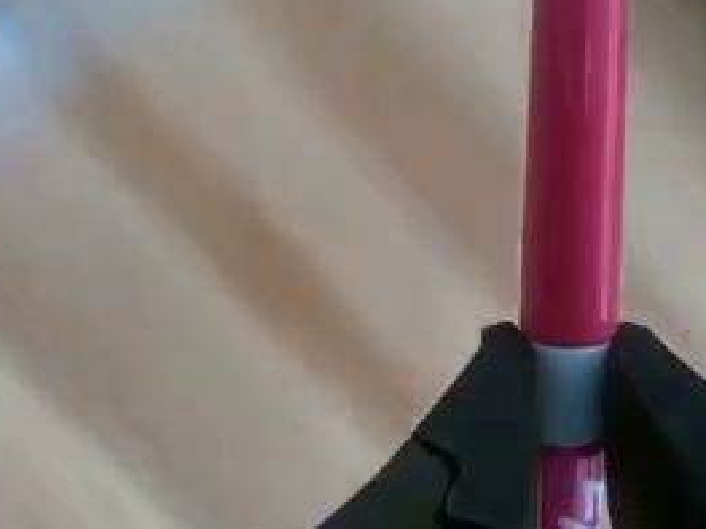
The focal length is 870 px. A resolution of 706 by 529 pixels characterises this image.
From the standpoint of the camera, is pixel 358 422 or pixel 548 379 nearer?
pixel 548 379

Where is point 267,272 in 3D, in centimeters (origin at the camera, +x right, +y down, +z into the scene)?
(-1.8, 0.2, 20.3)

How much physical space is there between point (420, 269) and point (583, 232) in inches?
4.58

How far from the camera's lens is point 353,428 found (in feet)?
0.686

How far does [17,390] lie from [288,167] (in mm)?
74

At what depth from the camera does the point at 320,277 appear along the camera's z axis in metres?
0.205

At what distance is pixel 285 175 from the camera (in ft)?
0.663

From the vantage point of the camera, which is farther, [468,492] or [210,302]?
[210,302]

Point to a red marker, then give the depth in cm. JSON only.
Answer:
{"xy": [575, 132], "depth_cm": 9.1}

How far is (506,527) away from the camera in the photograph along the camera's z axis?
0.061 m

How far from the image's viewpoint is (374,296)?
0.207m

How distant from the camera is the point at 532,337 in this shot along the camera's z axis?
9.6 cm

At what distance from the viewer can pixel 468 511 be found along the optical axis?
2.49 inches

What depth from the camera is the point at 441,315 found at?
21.0cm

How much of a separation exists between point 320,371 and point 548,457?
11.8cm

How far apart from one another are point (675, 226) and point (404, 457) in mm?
165

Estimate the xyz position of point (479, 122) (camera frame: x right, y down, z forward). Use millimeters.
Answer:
(31, -34, 207)

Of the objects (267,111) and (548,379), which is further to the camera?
(267,111)
